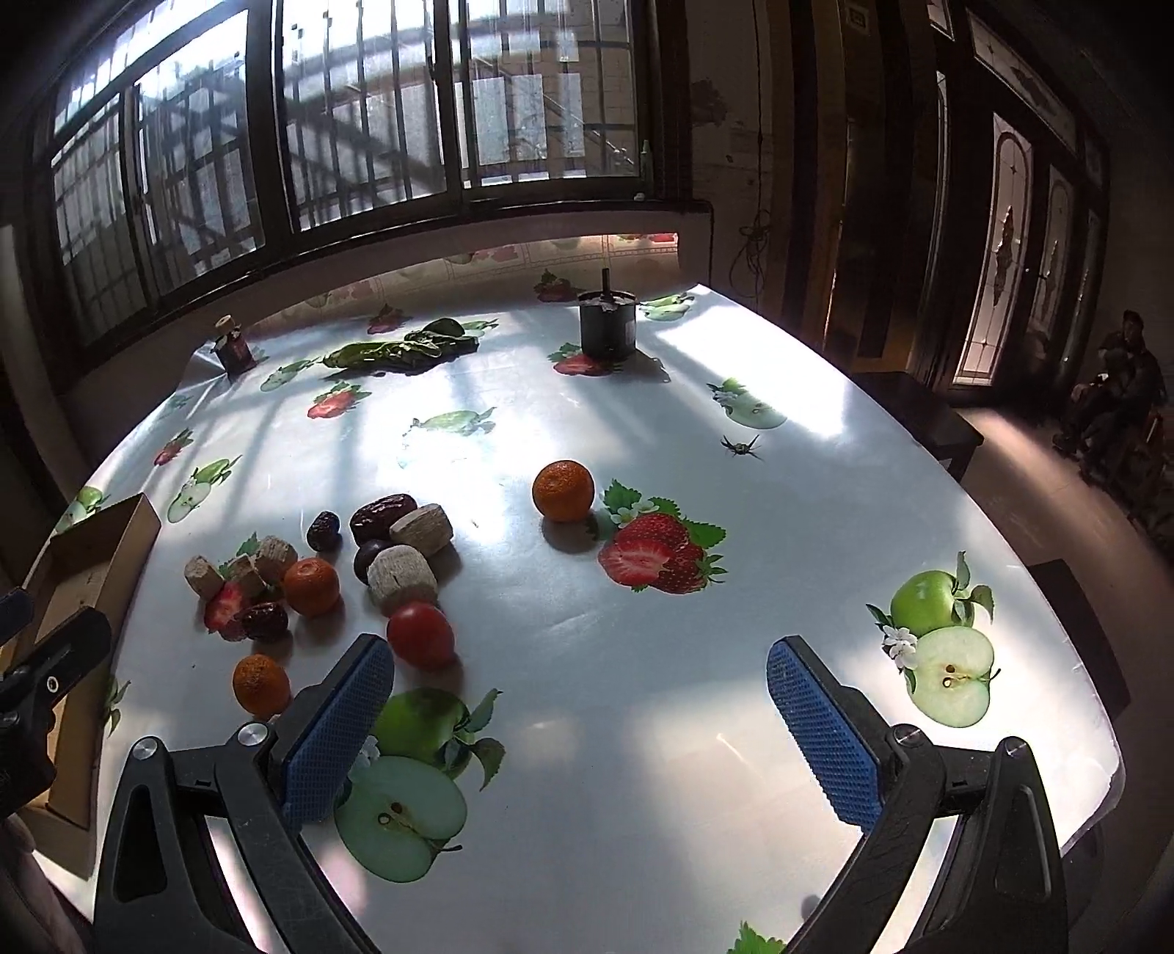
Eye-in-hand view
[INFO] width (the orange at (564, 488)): 0.035m.
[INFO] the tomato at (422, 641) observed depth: 0.177m.
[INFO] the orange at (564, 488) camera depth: 0.247m.
